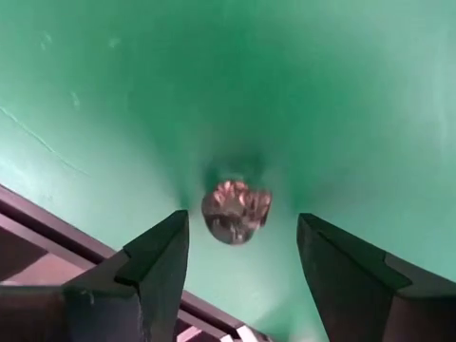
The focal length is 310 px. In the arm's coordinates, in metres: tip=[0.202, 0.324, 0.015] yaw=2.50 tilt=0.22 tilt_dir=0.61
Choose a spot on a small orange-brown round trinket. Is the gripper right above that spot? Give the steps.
Small orange-brown round trinket: at (236, 211)
Going straight down, the gripper lands at: (246, 206)
Error right in the picture ≈ -0.004 m
Error up in the picture ≈ 0.008 m
Picture right, in the arm's axes = (cos(yaw), sin(yaw)) = (cos(2.50), sin(2.50)) = (-0.801, 0.598)
Picture up, in the arm's axes = (-sin(yaw), cos(yaw)) = (-0.598, -0.801)
Move = error right · picture right + error up · picture up = -0.004 · (-0.801, 0.598) + 0.008 · (-0.598, -0.801) = (-0.002, -0.009) m
Goal = tip + move = (0.202, 0.324) + (-0.002, -0.009) = (0.200, 0.315) m
Length of the move = √((-0.002)² + (-0.009)²) = 0.009 m
Lined up (within 0.02 m)? 0.009 < 0.02, so yes
